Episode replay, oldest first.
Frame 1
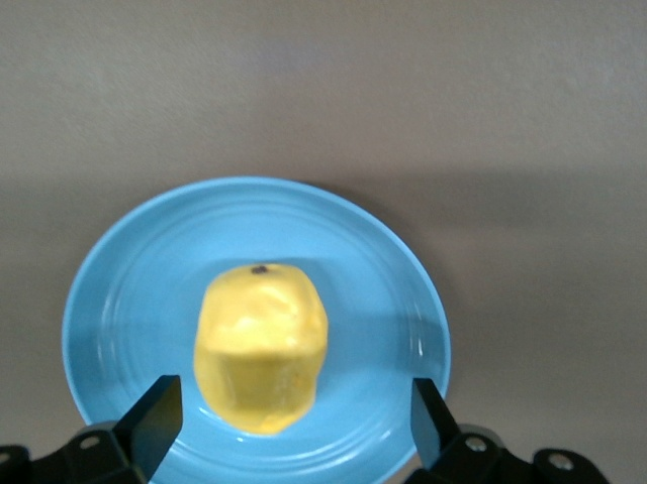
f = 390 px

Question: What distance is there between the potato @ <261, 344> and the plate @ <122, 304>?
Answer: approx. 0.091 meters

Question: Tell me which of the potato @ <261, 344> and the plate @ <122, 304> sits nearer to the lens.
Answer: the potato

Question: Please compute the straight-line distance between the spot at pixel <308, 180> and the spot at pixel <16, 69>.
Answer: approx. 0.150 meters

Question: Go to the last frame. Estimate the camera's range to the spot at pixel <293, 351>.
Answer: approx. 0.171 meters

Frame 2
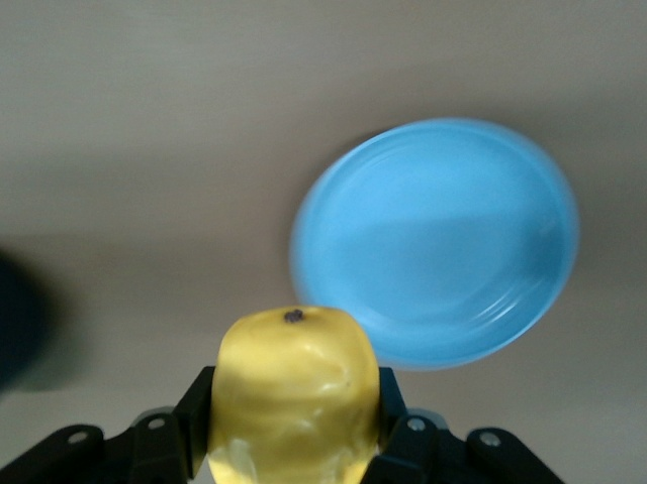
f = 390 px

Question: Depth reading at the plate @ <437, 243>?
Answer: approx. 0.305 meters

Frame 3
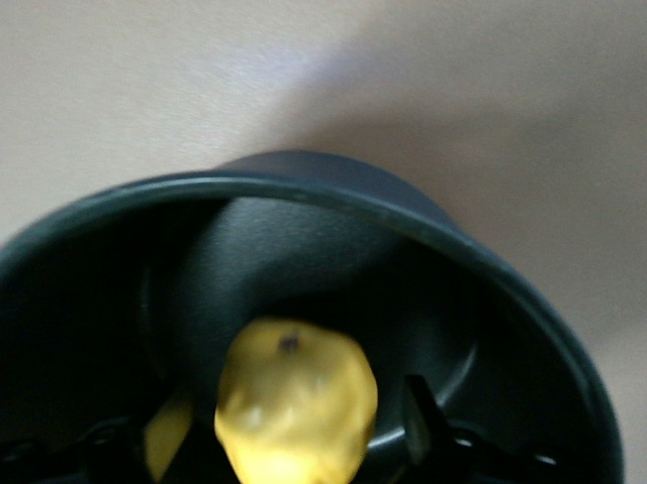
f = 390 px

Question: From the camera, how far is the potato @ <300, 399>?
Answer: approx. 0.132 meters

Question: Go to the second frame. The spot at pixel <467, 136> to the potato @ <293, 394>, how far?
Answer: approx. 0.220 meters

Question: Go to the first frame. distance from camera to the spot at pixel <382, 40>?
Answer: approx. 0.184 meters

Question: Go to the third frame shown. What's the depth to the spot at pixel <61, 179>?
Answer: approx. 0.167 meters

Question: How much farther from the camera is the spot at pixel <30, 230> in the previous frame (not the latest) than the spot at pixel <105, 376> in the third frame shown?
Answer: 0.189 meters

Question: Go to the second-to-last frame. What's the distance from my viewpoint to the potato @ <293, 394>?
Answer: approx. 0.122 meters

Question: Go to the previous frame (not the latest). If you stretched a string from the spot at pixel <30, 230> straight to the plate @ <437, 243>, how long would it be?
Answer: approx. 0.348 meters

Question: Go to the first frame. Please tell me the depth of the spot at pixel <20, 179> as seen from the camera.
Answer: approx. 0.201 meters

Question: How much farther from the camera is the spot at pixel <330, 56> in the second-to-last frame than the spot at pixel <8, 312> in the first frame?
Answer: 0.047 meters

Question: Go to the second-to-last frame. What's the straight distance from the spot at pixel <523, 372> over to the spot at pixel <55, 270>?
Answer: approx. 0.435 meters

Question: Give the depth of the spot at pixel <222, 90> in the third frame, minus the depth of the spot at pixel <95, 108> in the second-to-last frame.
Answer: -0.146 meters

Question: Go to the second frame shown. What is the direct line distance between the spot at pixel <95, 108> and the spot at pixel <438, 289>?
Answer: approx. 0.303 meters

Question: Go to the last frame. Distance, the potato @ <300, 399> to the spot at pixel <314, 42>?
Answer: approx. 0.125 meters

